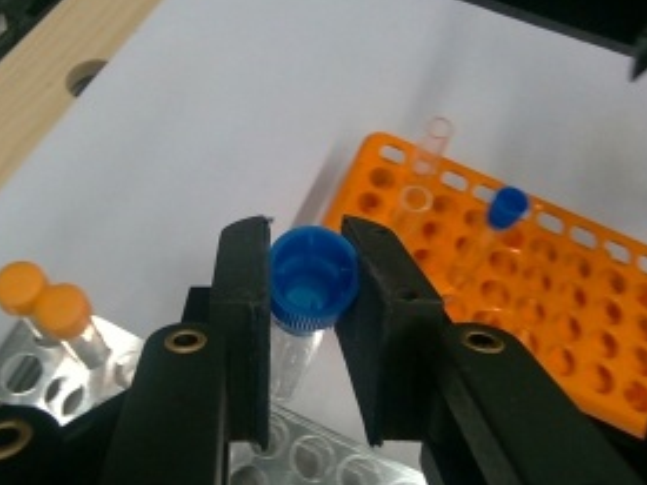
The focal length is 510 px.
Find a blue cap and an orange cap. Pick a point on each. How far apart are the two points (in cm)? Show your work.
Blue cap: pixel (314, 255), depth ≈ 9.1 cm
Orange cap: pixel (19, 281), depth ≈ 20.4 cm
Difference in the image plane ≈ 10.6 cm
Depth difference = 20.4 − 9.1 = 11.3 cm
Distance = √(difference in the image plane² + depth difference²) = √(10.6² + 11.3²) = 15.5 cm
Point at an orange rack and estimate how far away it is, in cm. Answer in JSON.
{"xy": [603, 302], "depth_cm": 31.4}
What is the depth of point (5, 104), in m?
0.431
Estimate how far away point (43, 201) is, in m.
0.367
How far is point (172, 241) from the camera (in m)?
0.360
